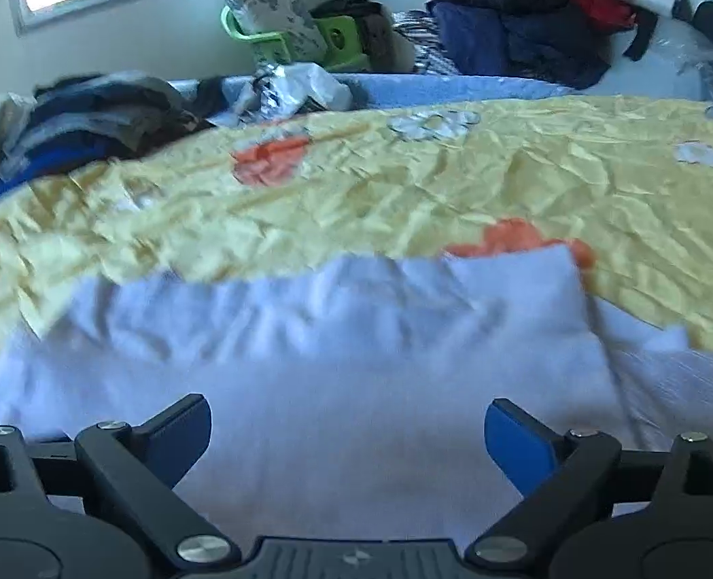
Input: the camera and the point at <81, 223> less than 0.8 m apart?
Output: yes
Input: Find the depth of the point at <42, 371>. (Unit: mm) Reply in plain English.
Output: The point at <42, 371> is at a depth of 248 mm.
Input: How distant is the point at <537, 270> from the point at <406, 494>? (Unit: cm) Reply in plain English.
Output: The vector from the point at <406, 494> to the point at <537, 270> has a length of 15.5 cm.
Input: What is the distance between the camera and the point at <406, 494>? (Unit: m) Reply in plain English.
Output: Relative to the camera, the point at <406, 494> sits at a depth of 0.173 m.
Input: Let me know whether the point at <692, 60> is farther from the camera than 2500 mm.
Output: no
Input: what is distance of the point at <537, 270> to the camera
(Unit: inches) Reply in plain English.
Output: Seen from the camera, the point at <537, 270> lies at a depth of 10.7 in.
